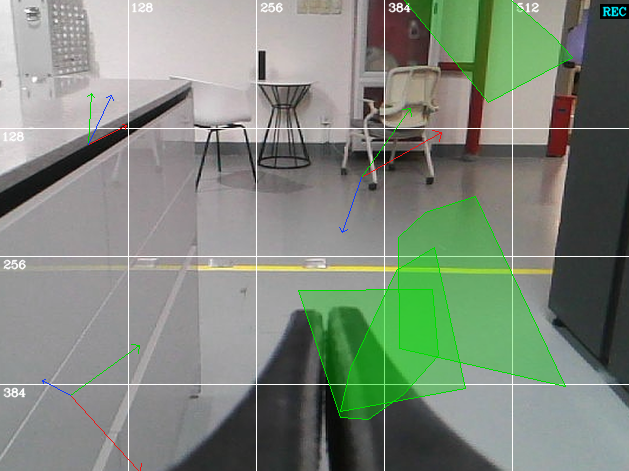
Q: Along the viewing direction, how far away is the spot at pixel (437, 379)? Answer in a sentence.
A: The camera is 1.94 metres from the spot at pixel (437, 379).
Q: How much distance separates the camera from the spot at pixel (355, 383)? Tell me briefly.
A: About 0.09 metres from the camera.
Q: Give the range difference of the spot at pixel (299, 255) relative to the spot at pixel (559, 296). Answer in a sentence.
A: The spot at pixel (299, 255) is farther by 0.68 metres.
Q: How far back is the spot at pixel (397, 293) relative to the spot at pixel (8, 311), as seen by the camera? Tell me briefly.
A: By about 2.03 metres.
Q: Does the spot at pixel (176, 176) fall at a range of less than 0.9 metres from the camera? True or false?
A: False.
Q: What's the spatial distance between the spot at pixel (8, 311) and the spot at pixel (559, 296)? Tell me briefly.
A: approx 2.13 metres
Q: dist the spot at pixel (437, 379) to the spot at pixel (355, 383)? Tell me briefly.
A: Close to 1.94 metres.
